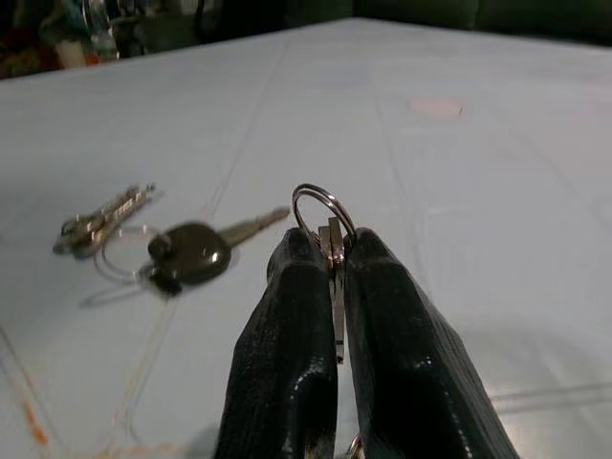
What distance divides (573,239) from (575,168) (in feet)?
0.293

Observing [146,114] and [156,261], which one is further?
[146,114]

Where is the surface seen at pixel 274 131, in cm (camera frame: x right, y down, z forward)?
(-2.4, -7.3, 30.2)

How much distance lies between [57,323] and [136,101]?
0.259 metres

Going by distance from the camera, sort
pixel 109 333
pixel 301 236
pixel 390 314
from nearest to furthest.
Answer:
pixel 390 314 < pixel 301 236 < pixel 109 333

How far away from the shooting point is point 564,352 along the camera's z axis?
144 millimetres

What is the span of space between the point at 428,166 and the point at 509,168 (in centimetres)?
5.5

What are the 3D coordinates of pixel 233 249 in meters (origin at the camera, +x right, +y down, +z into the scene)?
(-0.034, 0.012, 0.187)

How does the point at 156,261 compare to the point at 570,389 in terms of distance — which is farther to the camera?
the point at 156,261

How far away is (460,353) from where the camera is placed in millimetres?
64

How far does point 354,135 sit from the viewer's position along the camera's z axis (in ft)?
0.976

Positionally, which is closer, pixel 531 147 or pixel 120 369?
pixel 120 369

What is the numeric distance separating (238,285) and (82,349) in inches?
2.46

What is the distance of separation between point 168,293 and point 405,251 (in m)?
0.111

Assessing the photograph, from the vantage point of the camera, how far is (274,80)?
1.351 ft

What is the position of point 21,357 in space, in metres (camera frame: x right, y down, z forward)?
(-0.103, 0.048, 0.140)

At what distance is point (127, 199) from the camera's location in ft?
0.707

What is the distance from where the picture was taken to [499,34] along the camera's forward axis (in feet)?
3.761

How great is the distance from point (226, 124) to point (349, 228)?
0.231m

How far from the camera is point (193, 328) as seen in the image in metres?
0.150

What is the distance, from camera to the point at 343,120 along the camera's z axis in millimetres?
322

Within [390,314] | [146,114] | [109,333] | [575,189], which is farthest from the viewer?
[146,114]

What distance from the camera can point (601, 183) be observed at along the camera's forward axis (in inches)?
9.72
